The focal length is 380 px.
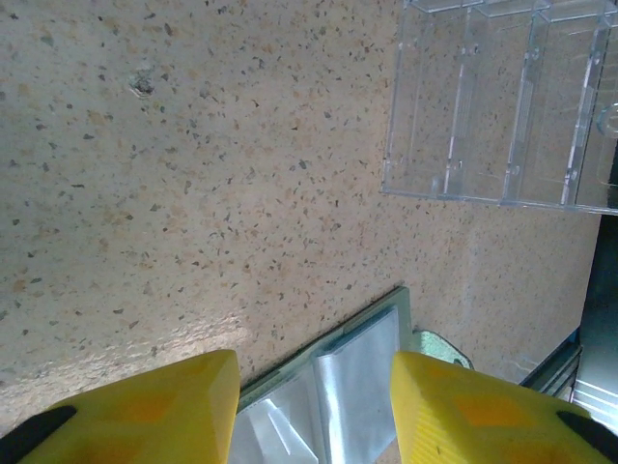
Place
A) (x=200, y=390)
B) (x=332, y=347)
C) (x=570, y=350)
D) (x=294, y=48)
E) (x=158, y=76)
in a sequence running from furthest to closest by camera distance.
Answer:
1. (x=570, y=350)
2. (x=332, y=347)
3. (x=294, y=48)
4. (x=158, y=76)
5. (x=200, y=390)

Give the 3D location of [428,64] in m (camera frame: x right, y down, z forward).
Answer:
(0.069, -0.096, 0.215)

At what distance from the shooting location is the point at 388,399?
233 millimetres

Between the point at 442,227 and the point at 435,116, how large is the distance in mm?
75

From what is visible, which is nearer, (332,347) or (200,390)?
(200,390)

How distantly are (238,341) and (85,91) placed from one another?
110 mm

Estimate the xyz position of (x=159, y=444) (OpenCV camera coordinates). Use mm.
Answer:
(-22, 31, 54)

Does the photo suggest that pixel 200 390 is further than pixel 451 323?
No

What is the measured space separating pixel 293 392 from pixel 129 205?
0.368 ft

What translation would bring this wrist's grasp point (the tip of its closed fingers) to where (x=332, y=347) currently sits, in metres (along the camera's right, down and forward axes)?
(0.011, 0.025, 0.100)

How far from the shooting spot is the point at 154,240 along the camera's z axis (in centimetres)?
13.2

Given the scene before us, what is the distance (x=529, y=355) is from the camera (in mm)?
445

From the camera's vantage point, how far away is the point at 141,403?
68 mm

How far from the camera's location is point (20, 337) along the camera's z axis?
0.111m

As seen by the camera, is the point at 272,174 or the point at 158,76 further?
the point at 272,174

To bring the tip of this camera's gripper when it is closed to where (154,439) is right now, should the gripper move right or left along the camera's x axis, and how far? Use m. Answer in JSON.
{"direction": "left", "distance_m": 0.024}

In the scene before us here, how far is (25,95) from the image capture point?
10.2cm

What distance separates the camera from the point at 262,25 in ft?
0.472

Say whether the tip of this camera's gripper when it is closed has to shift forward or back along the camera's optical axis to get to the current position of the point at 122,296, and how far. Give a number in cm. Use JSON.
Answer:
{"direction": "forward", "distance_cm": 3.5}

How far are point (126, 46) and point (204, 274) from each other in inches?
3.23

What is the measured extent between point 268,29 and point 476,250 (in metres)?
0.234

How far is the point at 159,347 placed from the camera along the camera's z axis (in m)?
0.141

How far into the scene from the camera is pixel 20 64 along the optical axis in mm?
100

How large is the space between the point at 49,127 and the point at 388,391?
0.217m

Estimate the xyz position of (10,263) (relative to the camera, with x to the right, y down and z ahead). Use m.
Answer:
(-0.085, 0.009, 0.106)

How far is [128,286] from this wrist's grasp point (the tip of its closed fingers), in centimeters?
7.5

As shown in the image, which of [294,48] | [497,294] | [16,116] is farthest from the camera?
[497,294]
